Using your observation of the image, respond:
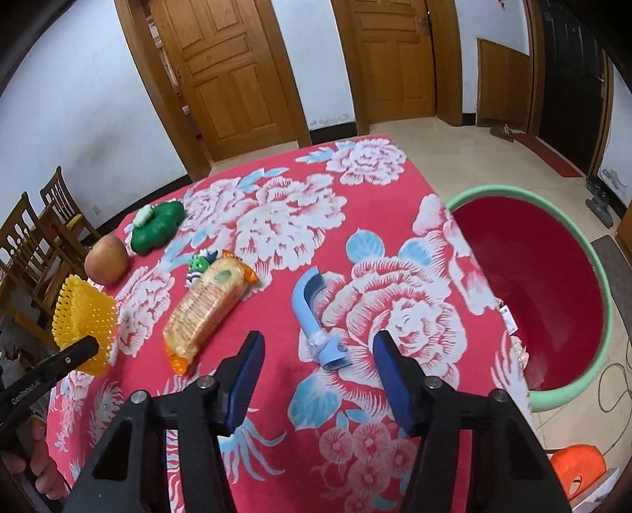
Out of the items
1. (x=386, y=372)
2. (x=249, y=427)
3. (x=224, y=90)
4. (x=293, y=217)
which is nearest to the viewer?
(x=386, y=372)

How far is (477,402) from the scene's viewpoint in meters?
0.061

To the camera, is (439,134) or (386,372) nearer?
(386,372)

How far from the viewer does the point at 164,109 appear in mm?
1144

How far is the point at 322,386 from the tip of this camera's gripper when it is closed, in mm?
32

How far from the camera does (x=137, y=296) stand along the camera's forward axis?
225 millimetres

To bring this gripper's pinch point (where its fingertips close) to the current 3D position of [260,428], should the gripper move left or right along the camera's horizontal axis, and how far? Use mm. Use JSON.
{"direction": "left", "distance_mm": 36}

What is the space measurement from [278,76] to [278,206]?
1685 millimetres

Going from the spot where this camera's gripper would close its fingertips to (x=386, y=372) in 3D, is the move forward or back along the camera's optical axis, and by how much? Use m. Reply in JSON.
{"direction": "back", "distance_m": 0.036}

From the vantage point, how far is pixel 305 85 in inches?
49.61

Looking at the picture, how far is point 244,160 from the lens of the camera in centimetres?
174.1

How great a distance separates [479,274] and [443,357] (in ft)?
0.244

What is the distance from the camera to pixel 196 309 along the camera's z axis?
16.5 centimetres

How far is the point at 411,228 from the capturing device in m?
0.199

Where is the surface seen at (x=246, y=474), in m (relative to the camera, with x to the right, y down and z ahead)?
(-0.043, 0.123, 0.106)

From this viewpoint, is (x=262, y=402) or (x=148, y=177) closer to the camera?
(x=262, y=402)

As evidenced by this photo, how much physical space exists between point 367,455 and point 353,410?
0.029m

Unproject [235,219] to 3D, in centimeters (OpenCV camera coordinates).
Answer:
(-9.3, -6.3, 26.2)

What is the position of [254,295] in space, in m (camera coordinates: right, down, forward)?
(-0.050, 0.017, 0.189)

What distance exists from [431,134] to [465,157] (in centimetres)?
41.6

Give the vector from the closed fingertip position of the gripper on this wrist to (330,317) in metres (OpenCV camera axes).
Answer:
(0.008, -0.007, 0.035)

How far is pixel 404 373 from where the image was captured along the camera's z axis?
0.080 m

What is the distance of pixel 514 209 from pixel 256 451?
354mm

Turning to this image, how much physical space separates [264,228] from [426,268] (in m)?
0.157

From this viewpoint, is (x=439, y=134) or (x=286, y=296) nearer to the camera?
(x=286, y=296)

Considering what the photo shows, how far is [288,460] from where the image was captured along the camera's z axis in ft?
0.362

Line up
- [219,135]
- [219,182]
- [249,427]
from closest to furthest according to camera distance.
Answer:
[249,427] < [219,182] < [219,135]
